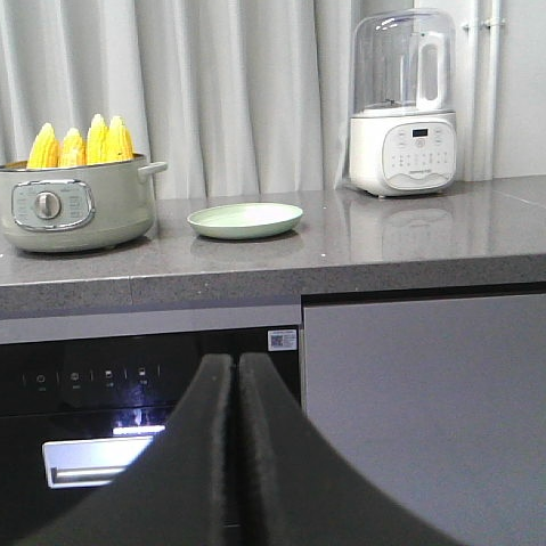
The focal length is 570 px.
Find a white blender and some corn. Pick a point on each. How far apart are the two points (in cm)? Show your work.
White blender: at (402, 108), depth ≈ 116.0 cm
Corn: at (82, 144), depth ≈ 100.6 cm
Gap across the image ≈ 61.5 cm
Depth gap = 116.0 - 100.6 = 15.4 cm
Distance = √(gap across the image² + depth gap²) = √(61.5² + 15.4²) = 63.4 cm
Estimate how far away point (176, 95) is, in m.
1.30
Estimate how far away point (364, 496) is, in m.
0.07
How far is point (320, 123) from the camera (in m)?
1.32
